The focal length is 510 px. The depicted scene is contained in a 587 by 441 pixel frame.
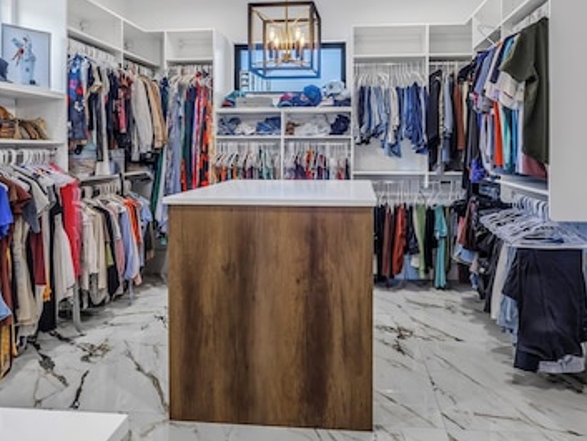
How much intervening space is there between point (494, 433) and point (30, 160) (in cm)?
311

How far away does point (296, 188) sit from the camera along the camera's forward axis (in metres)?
2.66

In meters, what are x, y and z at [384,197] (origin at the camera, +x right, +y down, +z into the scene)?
(0.85, -0.23, 4.63)

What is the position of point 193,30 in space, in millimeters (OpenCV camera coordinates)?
(-937, -1797, 4661)

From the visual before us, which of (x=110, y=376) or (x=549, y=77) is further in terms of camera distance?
(x=110, y=376)

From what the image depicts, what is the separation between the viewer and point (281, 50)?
9.38 feet

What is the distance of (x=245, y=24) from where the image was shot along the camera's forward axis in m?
4.93

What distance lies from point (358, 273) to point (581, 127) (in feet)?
4.53

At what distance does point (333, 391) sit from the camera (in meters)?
2.29

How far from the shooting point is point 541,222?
2836 mm

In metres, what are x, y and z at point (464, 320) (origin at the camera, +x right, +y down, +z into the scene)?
(1.26, 0.72, 3.74)

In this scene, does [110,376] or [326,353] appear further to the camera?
[110,376]

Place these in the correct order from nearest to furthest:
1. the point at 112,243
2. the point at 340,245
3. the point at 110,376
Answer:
the point at 340,245
the point at 110,376
the point at 112,243

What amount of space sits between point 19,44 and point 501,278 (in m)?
3.45

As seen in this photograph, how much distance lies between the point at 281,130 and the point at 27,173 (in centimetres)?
223

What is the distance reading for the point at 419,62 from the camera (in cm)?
462

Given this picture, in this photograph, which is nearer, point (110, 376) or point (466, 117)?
point (110, 376)

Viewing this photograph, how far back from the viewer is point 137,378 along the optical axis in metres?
2.86

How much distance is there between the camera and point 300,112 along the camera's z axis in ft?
15.5

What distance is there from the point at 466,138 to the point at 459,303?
135cm

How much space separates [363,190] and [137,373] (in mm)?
1612

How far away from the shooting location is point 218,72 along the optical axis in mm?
4669

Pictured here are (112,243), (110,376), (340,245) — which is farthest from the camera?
(112,243)
